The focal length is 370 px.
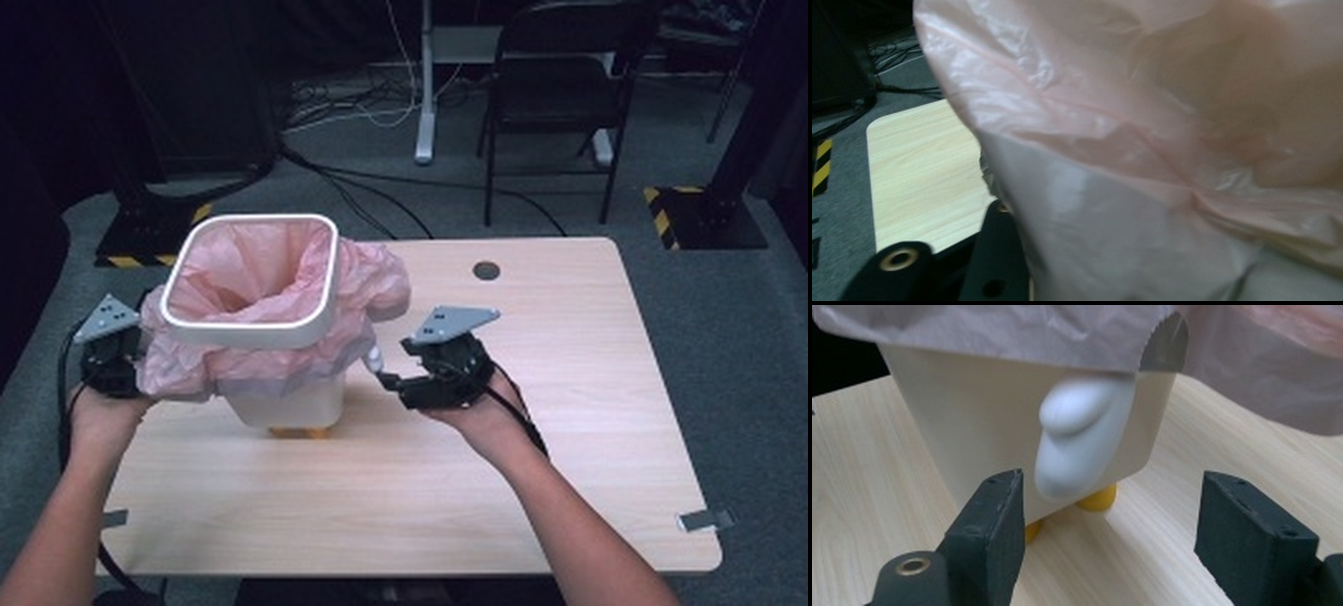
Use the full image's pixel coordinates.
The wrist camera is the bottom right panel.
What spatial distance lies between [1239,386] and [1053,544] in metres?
0.205

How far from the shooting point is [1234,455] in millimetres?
370

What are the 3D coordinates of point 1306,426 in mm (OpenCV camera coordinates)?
(80, -10, 129)

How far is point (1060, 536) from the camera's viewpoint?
303 mm

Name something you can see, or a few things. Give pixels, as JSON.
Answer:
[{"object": "white rounded knob", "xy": [1077, 436]}]

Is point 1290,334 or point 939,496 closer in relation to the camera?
point 1290,334

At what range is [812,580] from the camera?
27.2cm

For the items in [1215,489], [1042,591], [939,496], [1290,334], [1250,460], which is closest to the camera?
[1215,489]

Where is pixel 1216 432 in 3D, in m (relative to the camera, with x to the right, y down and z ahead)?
(0.146, -0.023, 0.392)

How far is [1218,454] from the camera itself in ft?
1.217

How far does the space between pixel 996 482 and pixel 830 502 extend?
0.303m

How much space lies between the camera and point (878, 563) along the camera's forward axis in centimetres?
28.3

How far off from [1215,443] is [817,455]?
1.283 feet

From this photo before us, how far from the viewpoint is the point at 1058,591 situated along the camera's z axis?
27.1 centimetres

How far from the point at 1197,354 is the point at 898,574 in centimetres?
11.9

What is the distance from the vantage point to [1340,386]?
11.8 cm

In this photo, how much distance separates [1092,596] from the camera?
10.56 inches

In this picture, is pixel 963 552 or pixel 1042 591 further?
pixel 1042 591
